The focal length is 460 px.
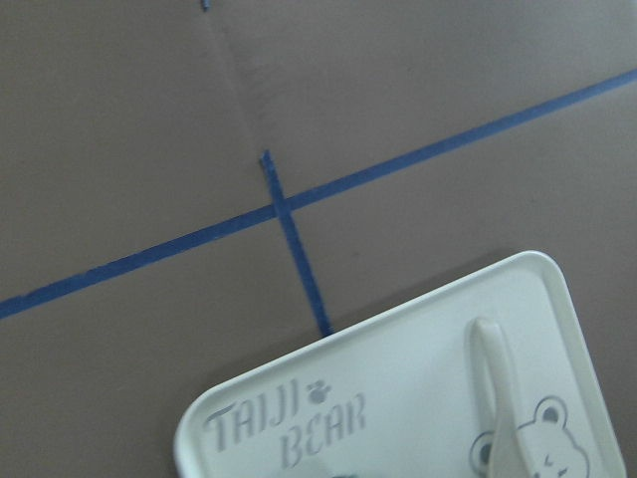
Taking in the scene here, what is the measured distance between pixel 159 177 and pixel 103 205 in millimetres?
39

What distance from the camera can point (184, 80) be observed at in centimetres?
31.5

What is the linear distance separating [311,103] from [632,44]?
32.5cm

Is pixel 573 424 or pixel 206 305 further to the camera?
pixel 573 424

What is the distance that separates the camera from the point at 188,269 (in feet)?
1.00

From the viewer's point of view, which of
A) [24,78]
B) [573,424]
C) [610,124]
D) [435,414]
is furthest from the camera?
[610,124]

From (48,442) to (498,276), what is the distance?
1.087 feet

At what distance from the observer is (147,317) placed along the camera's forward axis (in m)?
0.30

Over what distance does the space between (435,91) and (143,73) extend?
0.22 m

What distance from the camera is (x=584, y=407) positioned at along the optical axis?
0.38 meters

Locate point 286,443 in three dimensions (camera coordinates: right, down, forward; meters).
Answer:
(-0.022, 0.136, 0.312)

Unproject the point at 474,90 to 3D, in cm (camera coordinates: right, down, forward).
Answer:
(12.7, -12.4, 37.8)

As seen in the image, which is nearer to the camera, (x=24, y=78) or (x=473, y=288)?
(x=24, y=78)

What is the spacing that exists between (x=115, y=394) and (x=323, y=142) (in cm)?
21.9

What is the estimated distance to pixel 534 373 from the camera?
369mm

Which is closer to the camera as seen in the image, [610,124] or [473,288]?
[473,288]

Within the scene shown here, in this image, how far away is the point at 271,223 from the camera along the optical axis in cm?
32.4

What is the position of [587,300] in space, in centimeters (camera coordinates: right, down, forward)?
(22.9, 5.0, 39.4)

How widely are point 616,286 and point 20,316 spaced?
1.501ft

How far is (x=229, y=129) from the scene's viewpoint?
321mm

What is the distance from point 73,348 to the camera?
0.933 ft

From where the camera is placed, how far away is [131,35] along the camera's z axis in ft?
1.01

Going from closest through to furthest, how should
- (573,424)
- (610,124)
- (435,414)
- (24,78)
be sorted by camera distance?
(24,78)
(435,414)
(573,424)
(610,124)
